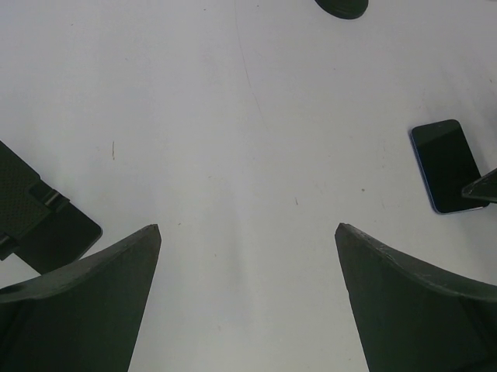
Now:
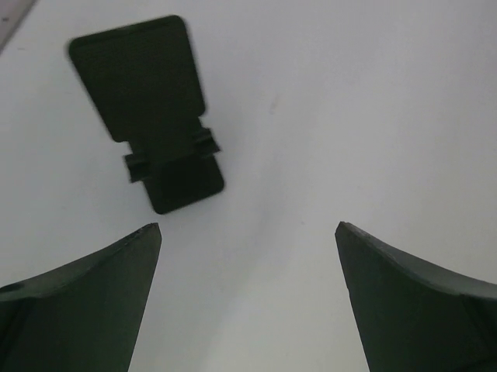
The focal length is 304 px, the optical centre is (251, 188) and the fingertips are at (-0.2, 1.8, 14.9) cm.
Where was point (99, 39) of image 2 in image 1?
out of view
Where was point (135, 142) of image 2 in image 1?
out of view
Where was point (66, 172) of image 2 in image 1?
out of view
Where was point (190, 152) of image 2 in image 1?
[47, 213]
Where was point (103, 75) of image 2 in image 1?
out of view
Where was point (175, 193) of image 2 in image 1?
[59, 253]
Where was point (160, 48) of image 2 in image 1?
out of view
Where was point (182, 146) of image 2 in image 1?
[37, 211]
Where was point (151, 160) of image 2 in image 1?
[14, 235]
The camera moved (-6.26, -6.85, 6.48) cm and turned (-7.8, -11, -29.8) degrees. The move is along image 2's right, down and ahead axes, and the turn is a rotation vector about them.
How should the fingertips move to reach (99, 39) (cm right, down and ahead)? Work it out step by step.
Same point in image 1: out of view, so can't triangulate
Depth by eye ≈ 16.3 cm
Right of the camera = (x - centre x) · depth / focal length = (99 - 251) · 16.3 / 304 = -8.2 cm
Down from the camera = (y - centre y) · depth / focal length = (39 - 188) · 16.3 / 304 = -8.0 cm
From the fingertips = (right, down, depth) - fingertips = (-8.2, -8.0, 16.3) - (-0.2, 1.8, 14.9) = (-8.0, -9.8, 1.4) cm
Between the fingers? no
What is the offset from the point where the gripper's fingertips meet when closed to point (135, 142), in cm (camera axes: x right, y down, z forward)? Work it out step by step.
Same point in image 1: out of view, so can't triangulate
Depth by eye ≈ 21.0 cm
Right of the camera = (x - centre x) · depth / focal length = (135 - 251) · 21.0 / 304 = -8.0 cm
Down from the camera = (y - centre y) · depth / focal length = (142 - 188) · 21.0 / 304 = -3.2 cm
From the fingertips = (right, down, depth) - fingertips = (-8.0, -3.2, 21.0) - (-0.2, 1.8, 14.9) = (-7.8, -5.0, 6.1) cm
Between the fingers? no
